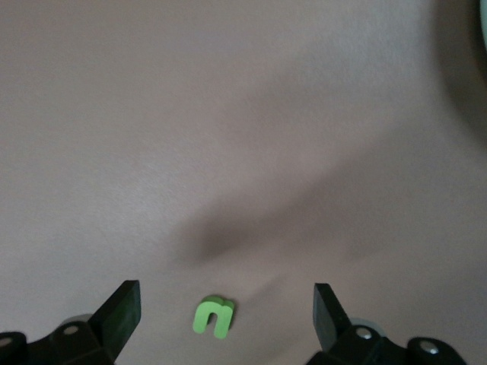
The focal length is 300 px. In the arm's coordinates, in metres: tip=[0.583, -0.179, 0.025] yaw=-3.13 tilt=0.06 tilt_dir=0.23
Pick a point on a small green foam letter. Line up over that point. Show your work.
Small green foam letter: pixel (221, 307)
Spot straight below the gripper: (233, 274)
Gap right in the picture ≈ -0.007 m
Gap up in the picture ≈ -0.020 m
Picture right, in the arm's axes = (cos(yaw), sin(yaw)) = (cos(-3.13), sin(-3.13)) = (-1.000, -0.012)
Picture up, in the arm's axes = (-sin(yaw), cos(yaw)) = (0.012, -1.000)
Move = gap right * picture right + gap up * picture up = -0.007 * (-1.000, -0.012) + (-0.020) * (0.012, -1.000) = (0.007, 0.020) m
Goal = tip + move = (0.583, -0.179) + (0.007, 0.020) = (0.590, -0.159) m
Length of the move = sqrt(0.007^2 + 0.020^2) = 0.021 m
Already lined up (within 0.02 m)? 0.021 >= 0.02, so no
